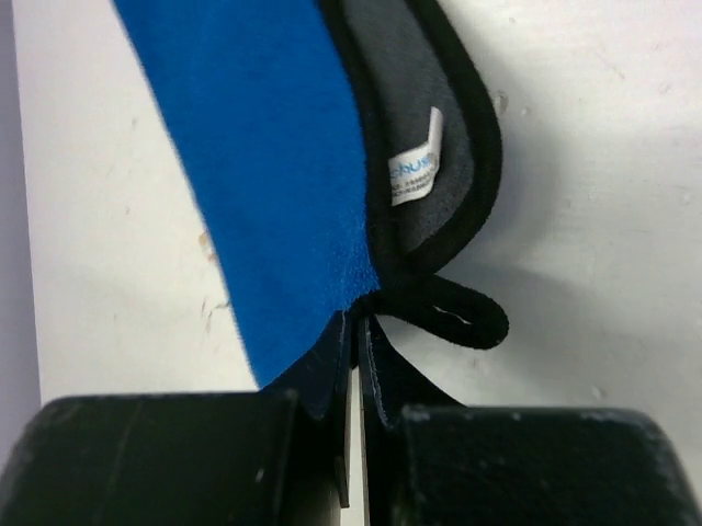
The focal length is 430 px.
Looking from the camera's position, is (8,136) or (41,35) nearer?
(41,35)

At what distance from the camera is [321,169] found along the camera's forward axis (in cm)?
19.4

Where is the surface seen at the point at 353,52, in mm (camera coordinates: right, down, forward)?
(-2, -89, 174)

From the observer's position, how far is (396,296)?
15.2cm

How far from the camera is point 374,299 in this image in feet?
0.503

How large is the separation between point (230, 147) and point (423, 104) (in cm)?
11.5

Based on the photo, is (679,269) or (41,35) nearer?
(679,269)

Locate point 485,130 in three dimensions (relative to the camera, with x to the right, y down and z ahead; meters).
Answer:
(0.043, -0.048, 0.148)

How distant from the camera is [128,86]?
0.296 metres

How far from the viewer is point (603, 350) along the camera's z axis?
144 millimetres

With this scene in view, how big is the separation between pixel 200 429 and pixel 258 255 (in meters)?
0.197

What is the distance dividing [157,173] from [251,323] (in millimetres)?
132

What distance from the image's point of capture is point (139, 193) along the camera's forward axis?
0.302 meters

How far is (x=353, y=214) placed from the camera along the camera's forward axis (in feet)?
0.600

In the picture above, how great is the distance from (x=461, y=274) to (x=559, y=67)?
80 mm

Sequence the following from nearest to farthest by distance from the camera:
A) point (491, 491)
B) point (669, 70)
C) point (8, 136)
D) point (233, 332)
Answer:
point (491, 491) → point (669, 70) → point (233, 332) → point (8, 136)

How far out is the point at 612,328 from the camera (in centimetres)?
14.2
